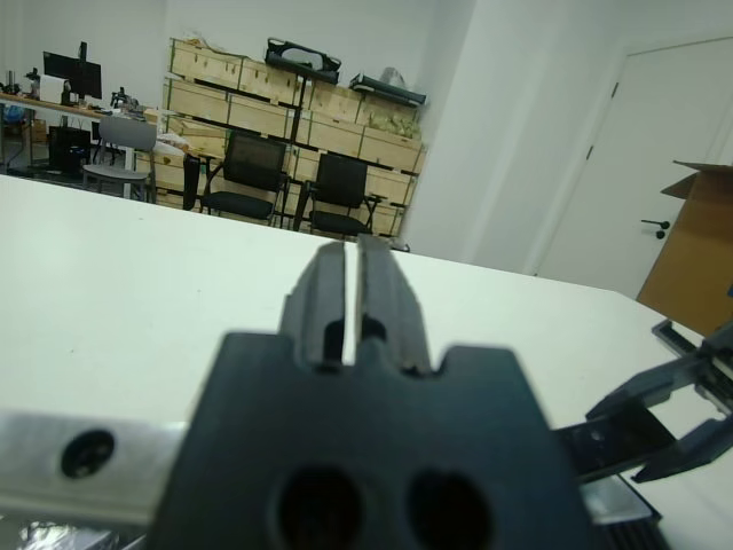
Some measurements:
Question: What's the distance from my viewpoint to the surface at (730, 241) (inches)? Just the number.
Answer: 44.5

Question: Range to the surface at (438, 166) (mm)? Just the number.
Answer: 2735

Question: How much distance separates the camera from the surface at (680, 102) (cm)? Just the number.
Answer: 192.1

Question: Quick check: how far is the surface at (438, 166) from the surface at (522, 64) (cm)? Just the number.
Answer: 88.7

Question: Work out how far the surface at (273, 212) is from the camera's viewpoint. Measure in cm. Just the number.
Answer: 274.3

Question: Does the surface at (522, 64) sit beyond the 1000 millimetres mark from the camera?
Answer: Yes.

